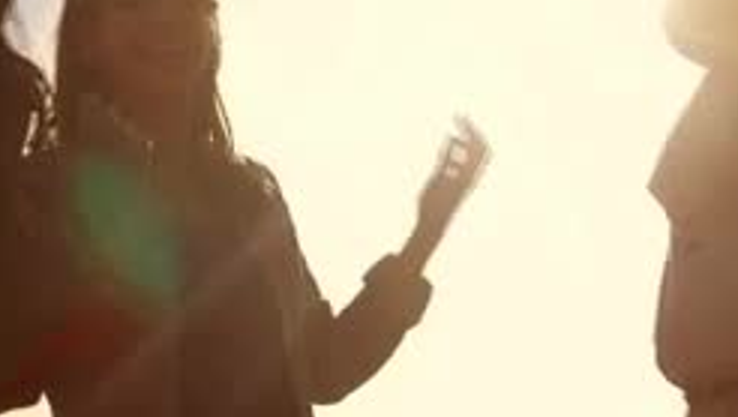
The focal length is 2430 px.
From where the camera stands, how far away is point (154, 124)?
20.8 ft

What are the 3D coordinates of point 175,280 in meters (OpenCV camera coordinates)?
(-0.49, 0.18, 6.10)

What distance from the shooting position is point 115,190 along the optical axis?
603 cm

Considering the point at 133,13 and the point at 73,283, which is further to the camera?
the point at 133,13

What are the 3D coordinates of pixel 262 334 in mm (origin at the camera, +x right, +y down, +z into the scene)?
(-269, 318, 6149)

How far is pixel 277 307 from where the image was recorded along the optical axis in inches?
244

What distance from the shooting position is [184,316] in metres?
6.05

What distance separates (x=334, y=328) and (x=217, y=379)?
0.45m

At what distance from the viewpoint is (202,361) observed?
6066 millimetres

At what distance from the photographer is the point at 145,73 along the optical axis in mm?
6288

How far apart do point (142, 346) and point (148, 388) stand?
0.35 ft

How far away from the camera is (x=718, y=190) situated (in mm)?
5536

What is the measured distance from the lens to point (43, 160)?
598 cm

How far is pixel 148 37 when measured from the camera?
6282mm

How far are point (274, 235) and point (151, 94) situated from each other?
0.49m

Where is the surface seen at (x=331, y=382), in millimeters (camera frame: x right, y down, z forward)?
(-98, 453, 6357)

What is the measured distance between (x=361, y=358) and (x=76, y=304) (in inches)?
63.5

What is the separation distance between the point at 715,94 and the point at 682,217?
0.29m

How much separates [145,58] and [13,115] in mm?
1700

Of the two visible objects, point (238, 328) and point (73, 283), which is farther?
point (238, 328)

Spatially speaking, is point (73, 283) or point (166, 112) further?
point (166, 112)
